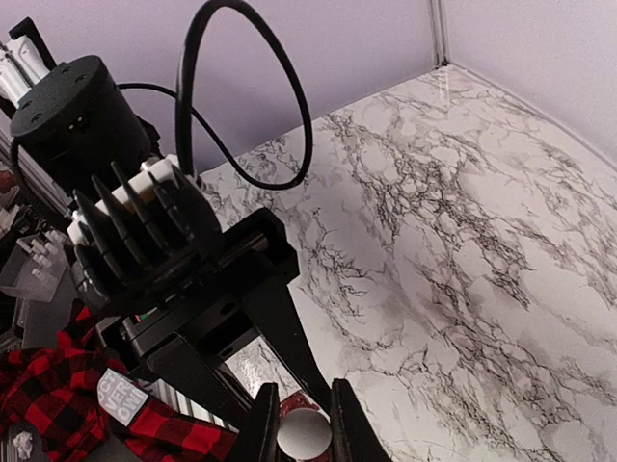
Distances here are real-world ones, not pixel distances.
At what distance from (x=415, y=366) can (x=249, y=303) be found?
0.911 feet

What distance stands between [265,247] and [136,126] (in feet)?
0.294

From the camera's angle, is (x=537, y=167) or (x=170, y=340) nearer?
(x=170, y=340)

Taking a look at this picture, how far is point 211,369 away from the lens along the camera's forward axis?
0.121 meters

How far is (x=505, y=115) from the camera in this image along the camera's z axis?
1.754 ft

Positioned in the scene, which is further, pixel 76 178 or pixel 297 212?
pixel 297 212

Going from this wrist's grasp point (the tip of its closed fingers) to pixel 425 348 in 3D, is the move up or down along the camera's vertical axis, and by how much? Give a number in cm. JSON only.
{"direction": "down", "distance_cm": 8.5}

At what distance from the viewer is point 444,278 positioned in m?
0.387

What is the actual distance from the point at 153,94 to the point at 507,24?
73.5 centimetres

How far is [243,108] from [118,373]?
0.567 m

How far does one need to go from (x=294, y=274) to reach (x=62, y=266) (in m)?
0.719

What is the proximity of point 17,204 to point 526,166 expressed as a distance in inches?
63.48

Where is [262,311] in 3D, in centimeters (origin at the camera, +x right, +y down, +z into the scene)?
(-1.5, 3.4, 13.3)

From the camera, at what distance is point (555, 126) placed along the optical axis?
47.9 centimetres

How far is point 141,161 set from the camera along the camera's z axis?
15.3 centimetres

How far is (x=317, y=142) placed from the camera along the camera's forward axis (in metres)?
0.636

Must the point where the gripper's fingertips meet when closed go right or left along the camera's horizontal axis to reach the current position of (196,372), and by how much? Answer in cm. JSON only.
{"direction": "left", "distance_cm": 4.3}

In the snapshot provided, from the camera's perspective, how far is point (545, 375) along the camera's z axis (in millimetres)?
271

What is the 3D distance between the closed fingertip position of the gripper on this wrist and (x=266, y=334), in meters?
0.040

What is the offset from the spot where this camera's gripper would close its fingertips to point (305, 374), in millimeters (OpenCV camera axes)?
(1, 7, 32)

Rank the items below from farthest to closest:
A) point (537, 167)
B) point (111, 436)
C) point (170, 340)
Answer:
point (537, 167) > point (111, 436) > point (170, 340)

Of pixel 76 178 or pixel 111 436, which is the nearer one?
pixel 76 178

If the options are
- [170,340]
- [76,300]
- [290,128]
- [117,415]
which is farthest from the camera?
[290,128]

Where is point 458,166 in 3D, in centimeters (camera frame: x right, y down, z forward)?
(25.6, -10.1, 49.3)

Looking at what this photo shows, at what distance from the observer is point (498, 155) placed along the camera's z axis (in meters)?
0.479

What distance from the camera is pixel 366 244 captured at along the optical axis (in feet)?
1.496

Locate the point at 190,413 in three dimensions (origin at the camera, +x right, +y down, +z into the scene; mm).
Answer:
(-143, 241, 372)
